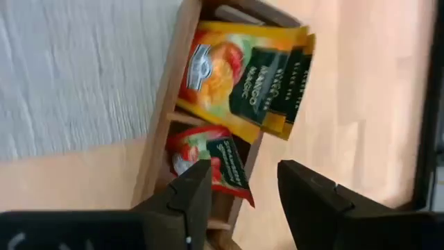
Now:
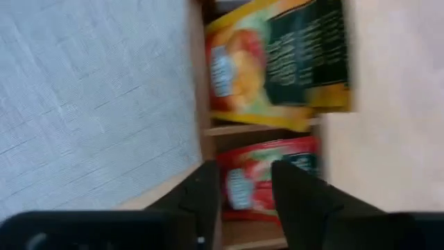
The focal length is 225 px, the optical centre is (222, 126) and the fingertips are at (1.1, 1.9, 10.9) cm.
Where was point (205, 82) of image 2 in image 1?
[182, 70]
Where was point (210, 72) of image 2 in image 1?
[189, 64]
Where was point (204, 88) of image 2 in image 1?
[180, 76]
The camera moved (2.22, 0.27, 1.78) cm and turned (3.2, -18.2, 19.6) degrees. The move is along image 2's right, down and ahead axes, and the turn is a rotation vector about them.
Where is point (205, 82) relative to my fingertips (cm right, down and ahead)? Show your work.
In image 1: (182, 70)
Lens distortion: small
Without the rotation = (182, 70) rotated by (-3.2, 18.2, -19.6) degrees = (239, 88)
Parallax in x = 239 - 205 = 34 px
Pixels from centre = 239 - 222 = 17 px
Depth = (focal length * move right - pixels from centre * move ahead) / parallax = (225 * 2.22 - 17 * 1.78) / 34 = (499.5 - 30.26) / 34 = 469.24 / 34 = 13.8 cm
Right of the camera = (x - centre x) * depth / focal length = (205 - 222) * 13.8 / 225 = -1.0 cm
Down from the camera = (y - centre y) * depth / focal length = (82 - 126) * 13.8 / 225 = -2.7 cm
Offset = (right, down, depth) - fingertips = (-1.0, -2.7, 13.8) - (1.1, 1.9, 10.9) = (-2.1, -4.6, 2.9) cm
Would closing now pinch that exact spot? no
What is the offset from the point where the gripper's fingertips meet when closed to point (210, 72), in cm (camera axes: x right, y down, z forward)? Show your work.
In image 1: (189, 64)
Lens distortion: small
Without the rotation = (189, 64) rotated by (-3.2, 18.2, -19.6) degrees = (243, 80)
Parallax in x = 243 - 210 = 33 px
Pixels from centre = 243 - 222 = 21 px
Depth = (focal length * move right - pixels from centre * move ahead) / parallax = (225 * 2.22 - 21 * 1.78) / 33 = (499.5 - 37.38) / 33 = 462.12 / 33 = 14.0 cm
Right of the camera = (x - centre x) * depth / focal length = (210 - 222) * 14.0 / 225 = -0.7 cm
Down from the camera = (y - centre y) * depth / focal length = (72 - 126) * 14.0 / 225 = -3.4 cm
Offset = (right, down, depth) - fingertips = (-0.7, -3.4, 14.0) - (1.1, 1.9, 10.9) = (-1.8, -5.3, 3.1) cm
Would closing now pinch that exact spot? no
